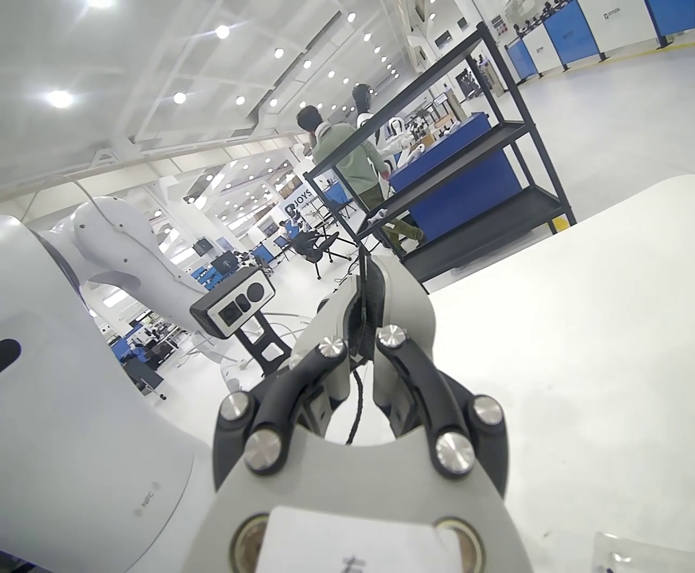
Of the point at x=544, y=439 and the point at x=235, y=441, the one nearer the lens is the point at x=235, y=441.
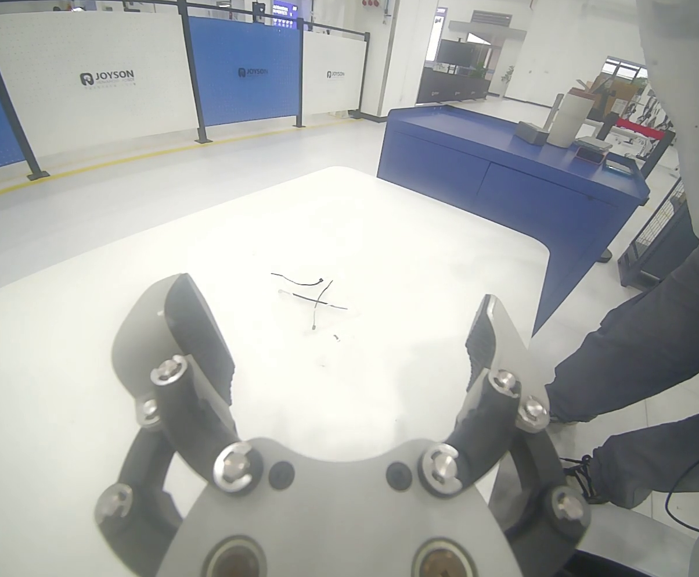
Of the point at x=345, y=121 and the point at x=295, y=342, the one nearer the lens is the point at x=295, y=342.
